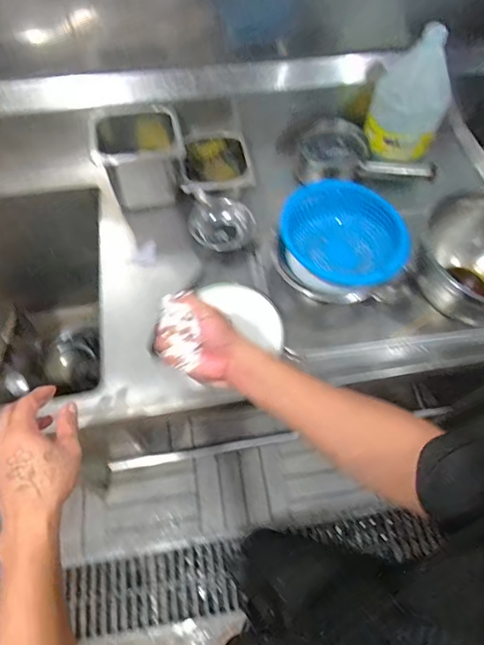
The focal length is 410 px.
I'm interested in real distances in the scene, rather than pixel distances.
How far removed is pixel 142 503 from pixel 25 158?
1083 millimetres

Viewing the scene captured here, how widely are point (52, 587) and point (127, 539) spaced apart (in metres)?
1.108

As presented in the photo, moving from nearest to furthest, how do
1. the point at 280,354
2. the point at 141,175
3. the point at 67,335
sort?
the point at 280,354 → the point at 141,175 → the point at 67,335

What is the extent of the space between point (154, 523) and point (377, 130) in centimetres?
131.0

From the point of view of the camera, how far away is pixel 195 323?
52.2 centimetres

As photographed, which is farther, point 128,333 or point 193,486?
point 193,486

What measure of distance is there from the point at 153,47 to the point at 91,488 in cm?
127.9

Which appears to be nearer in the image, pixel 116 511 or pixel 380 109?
pixel 380 109

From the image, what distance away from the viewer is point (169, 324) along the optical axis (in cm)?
52.7

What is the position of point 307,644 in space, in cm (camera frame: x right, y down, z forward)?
(8.3, 40.9, 52.3)

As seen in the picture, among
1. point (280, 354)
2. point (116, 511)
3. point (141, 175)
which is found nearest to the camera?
point (280, 354)

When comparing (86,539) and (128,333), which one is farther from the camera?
(86,539)

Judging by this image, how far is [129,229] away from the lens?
89.6 centimetres

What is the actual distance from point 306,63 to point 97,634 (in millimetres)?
1736

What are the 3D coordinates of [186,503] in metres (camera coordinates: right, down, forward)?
(-0.184, 0.603, 1.373)

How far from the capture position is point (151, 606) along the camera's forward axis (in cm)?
125.1

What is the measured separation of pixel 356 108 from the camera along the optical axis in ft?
3.243

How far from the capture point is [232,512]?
1.364 meters

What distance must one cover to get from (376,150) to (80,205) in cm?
74.8

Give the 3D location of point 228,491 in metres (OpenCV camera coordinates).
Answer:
(-0.046, 0.570, 1.392)

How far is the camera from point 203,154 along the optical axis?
0.932m

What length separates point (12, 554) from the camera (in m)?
0.368

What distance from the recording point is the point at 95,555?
130.6 centimetres
